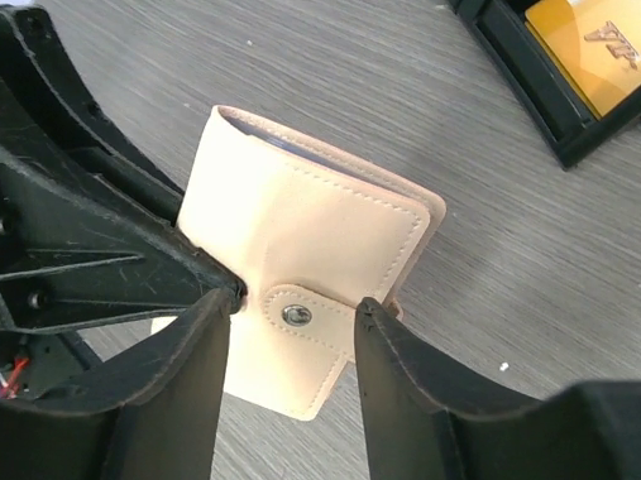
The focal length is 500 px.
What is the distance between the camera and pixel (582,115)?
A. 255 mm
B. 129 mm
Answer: A
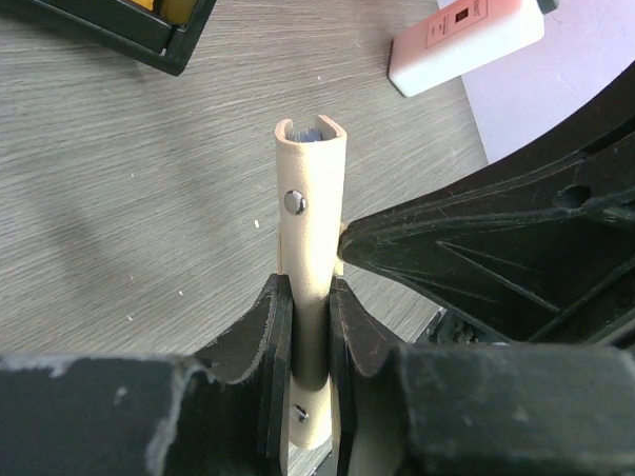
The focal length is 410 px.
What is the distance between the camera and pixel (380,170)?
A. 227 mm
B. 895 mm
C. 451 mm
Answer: C
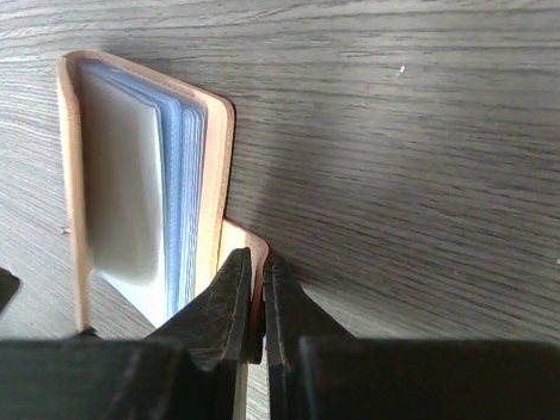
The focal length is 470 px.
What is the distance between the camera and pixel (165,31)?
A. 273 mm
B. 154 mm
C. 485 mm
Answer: B
